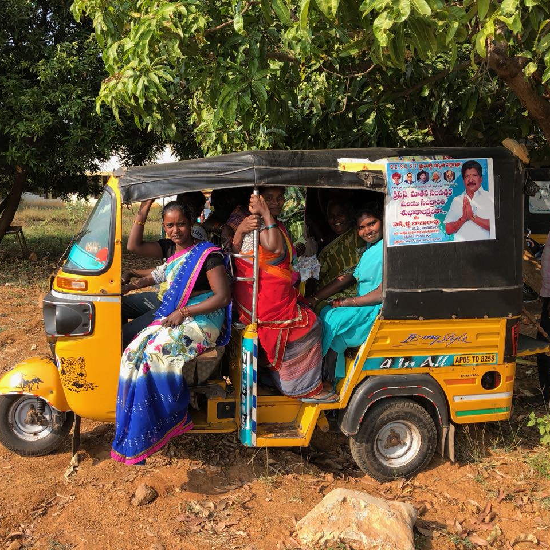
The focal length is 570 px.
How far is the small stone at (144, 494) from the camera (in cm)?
373.6
